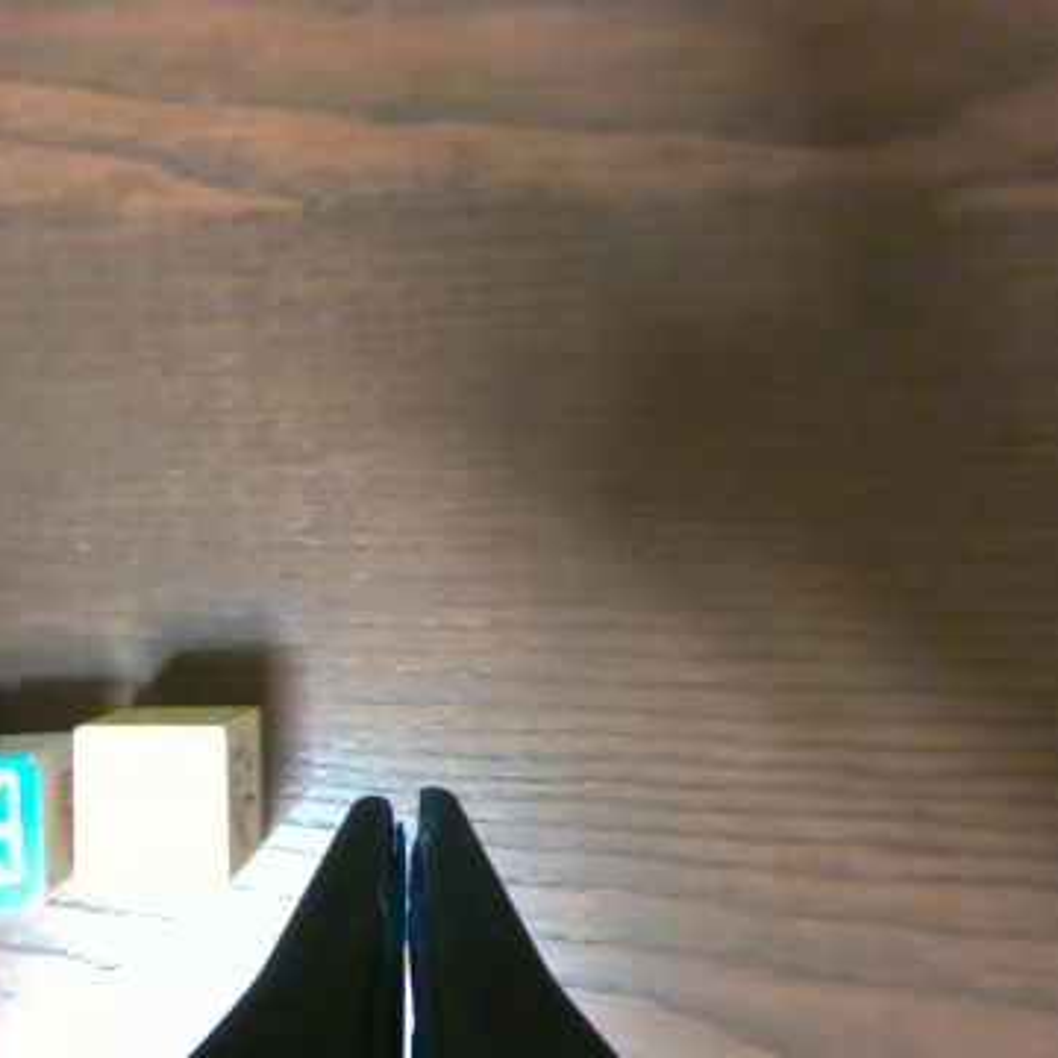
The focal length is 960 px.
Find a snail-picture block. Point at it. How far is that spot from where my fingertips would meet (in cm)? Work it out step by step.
Where the fingertips would meet: at (386, 874), depth: about 9.5 cm
Snail-picture block: at (171, 818), depth: about 17.8 cm
Forward = object depth - fingertip depth = 17.8 - 9.5 = 8.3 cm
Right of the fingertips: about -4.0 cm
Down from the fingertips: about 2.0 cm
Straight-line distance = sqrt(forward^2 + right^2 + down^2) = sqrt(8.3^2 + (-4.0)^2 + 2.0^2) = 9.4 cm
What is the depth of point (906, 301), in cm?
20.0
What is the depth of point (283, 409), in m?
0.213
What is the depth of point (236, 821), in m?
0.185
